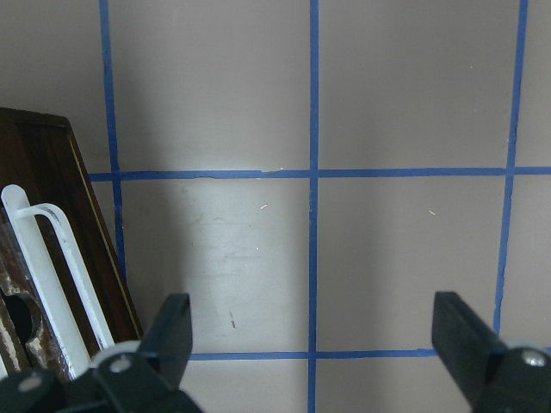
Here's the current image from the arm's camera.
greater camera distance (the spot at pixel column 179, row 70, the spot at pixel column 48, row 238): The spot at pixel column 179, row 70.
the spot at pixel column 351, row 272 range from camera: 50 cm.
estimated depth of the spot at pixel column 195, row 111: 47 cm.
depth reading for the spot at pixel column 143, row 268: 50 cm.
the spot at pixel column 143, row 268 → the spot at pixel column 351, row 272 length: 26 cm.
